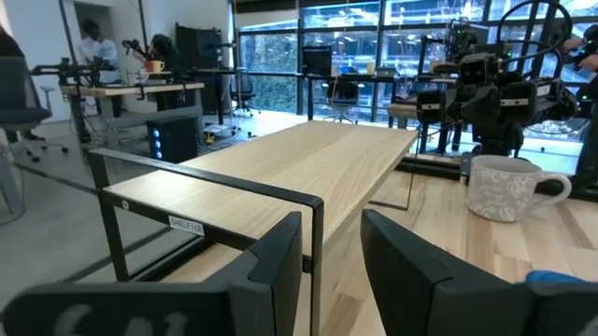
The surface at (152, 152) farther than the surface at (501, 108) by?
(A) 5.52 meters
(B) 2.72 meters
B
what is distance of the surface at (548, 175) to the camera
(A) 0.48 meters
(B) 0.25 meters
A
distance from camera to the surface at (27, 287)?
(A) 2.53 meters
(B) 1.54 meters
B
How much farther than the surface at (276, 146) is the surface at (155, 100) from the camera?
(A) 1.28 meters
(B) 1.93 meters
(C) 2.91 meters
C
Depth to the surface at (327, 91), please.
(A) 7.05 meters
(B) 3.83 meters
B
